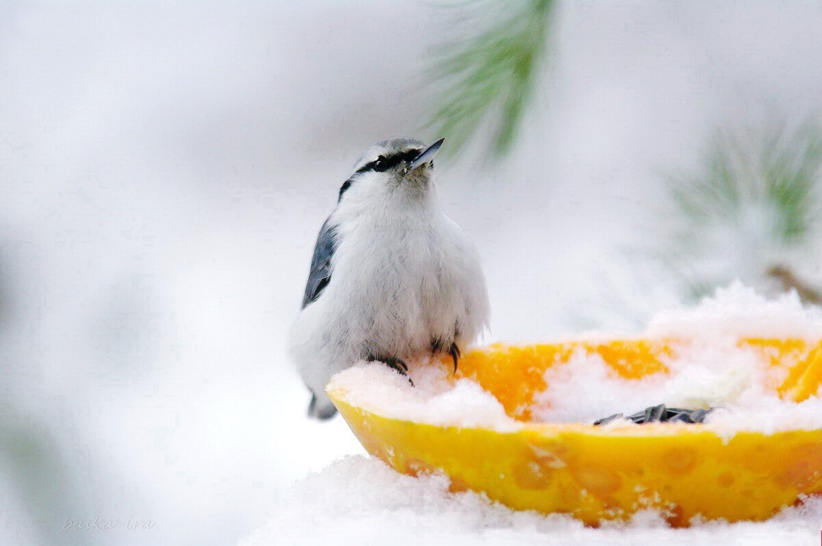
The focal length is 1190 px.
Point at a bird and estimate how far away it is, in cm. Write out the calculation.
Pixel: (387, 274)
Endpoints: (330, 417), (436, 140)
Size in the image = √((436 − 330)² + (417 − 140)²) = 297 px
Physical size ≈ 12.0 cm
Distance from the camera = focal length × physical size / size in the image = 1190 × 12.0 / 297 = 48.1 cm
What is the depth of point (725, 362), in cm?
43.0
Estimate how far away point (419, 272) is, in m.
0.480
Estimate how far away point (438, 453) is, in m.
0.359
